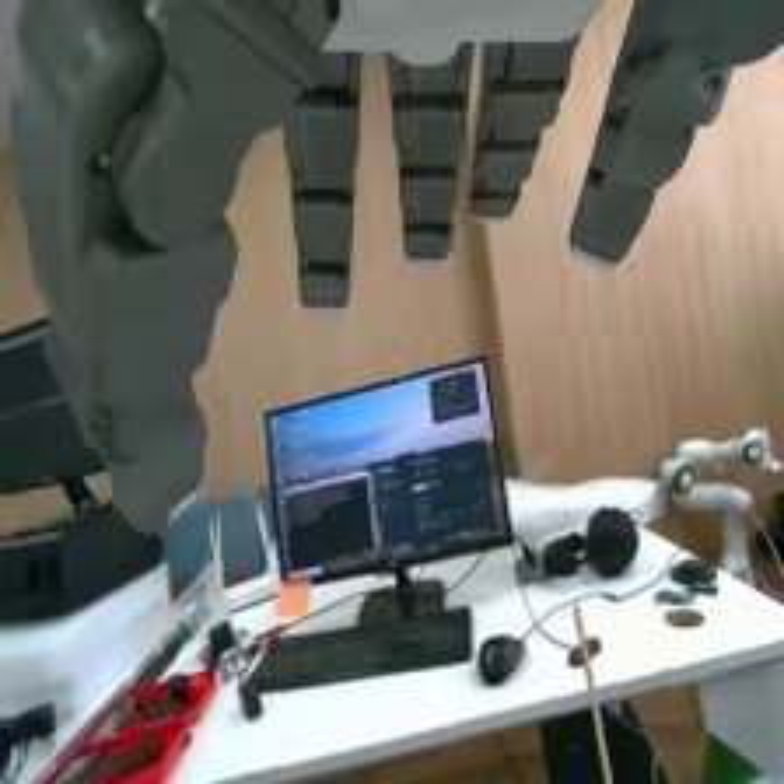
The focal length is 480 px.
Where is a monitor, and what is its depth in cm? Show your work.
Pixel: (397, 474)
Endpoints: (272, 488), (494, 457)
Span in the image = √((494 - 272)² + (488 - 457)²) = 224 px
Actual span ≈ 51.4 cm
Depth = focal length · actual span / span in the image = 480 · 51.4 / 224 = 110.1 cm
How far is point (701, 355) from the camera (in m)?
2.597
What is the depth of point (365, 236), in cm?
270.4
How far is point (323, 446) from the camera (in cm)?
111.8
